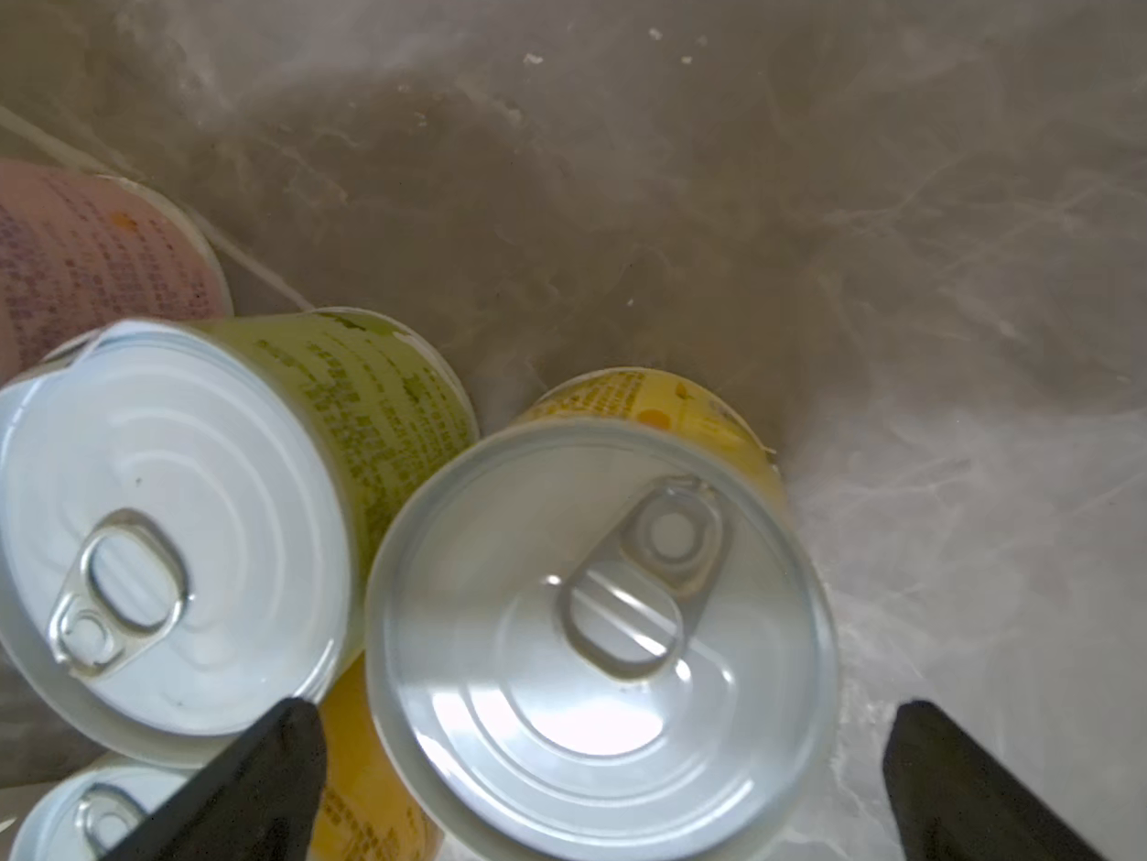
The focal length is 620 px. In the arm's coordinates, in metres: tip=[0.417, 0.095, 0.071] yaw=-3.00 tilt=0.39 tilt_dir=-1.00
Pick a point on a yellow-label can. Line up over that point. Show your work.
Yellow-label can: pixel (600, 655)
Going straight down, the gripper lands at: (602, 707)
Gap right in the image ~ -0.001 m
Gap up in the image ~ 0.008 m
Image right, in the arm's axes = (cos(yaw), sin(yaw)) = (cos(-3.00), sin(-3.00)) = (-0.990, -0.141)
Image up, in the arm's axes = (-sin(yaw), cos(yaw)) = (0.141, -0.990)
Move = gap right * image right + gap up * image up = -0.001 * (-0.990, -0.141) + 0.008 * (0.141, -0.990) = (0.002, -0.008) m
Goal = tip + move = (0.417, 0.095) + (0.002, -0.008) = (0.419, 0.087) m
Distance to move = sqrt(0.002**2 + (-0.008)**2) = 0.008 m
Lined up already (within 0.02 m)? 0.008 < 0.02, so yes
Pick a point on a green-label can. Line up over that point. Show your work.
Green-label can: pixel (152, 513)
Going straight down, the gripper lands at: (602, 707)
Gap right in the image ~ -0.082 m
Gap up in the image ~ 0.026 m
Image right, in the arm's axes = (cos(yaw), sin(yaw)) = (cos(-3.00), sin(-3.00)) = (-0.990, -0.141)
Image up, in the arm's axes = (-sin(yaw), cos(yaw)) = (0.141, -0.990)
Move = gap right * image right + gap up * image up = -0.082 * (-0.990, -0.141) + 0.026 * (0.141, -0.990) = (0.085, -0.014) m
Goal = tip + move = (0.417, 0.095) + (0.085, -0.014) = (0.502, 0.081) m
Distance to move = sqrt(0.085**2 + (-0.014)**2) = 0.086 m
Lined up already (within 0.02 m)? 0.086 >= 0.02, so no
